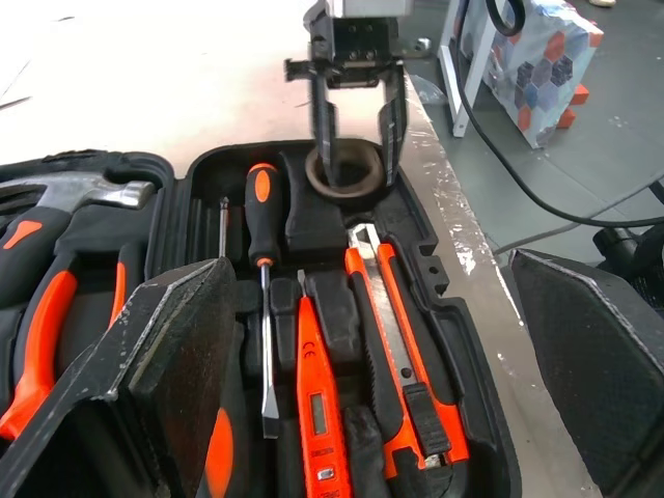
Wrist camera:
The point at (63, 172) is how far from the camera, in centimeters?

24.5 cm.

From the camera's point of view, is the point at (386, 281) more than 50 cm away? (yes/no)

No.

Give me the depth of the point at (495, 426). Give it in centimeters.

Around 16.1 cm.

